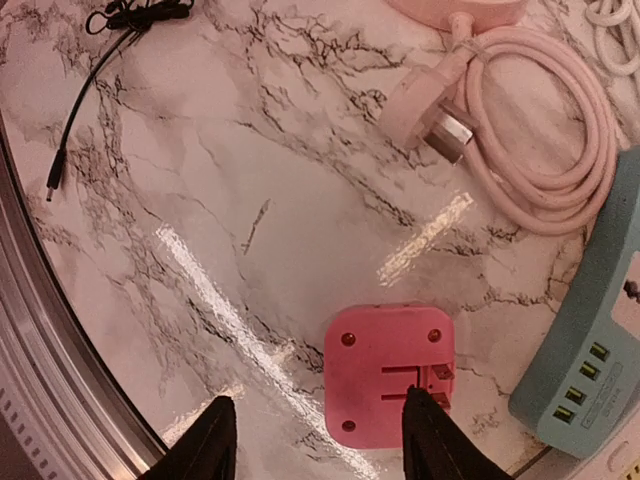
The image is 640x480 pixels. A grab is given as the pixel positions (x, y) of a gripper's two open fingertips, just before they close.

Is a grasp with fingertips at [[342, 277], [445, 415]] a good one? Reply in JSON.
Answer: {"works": true}

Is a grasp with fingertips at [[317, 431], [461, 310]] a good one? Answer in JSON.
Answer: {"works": true}

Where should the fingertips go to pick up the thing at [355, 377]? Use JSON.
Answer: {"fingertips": [[303, 375], [470, 369]]}

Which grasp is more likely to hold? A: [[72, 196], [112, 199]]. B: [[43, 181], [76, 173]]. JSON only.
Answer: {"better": "B", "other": "misses"}

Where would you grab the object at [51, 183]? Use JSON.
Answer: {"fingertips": [[45, 177], [74, 171]]}

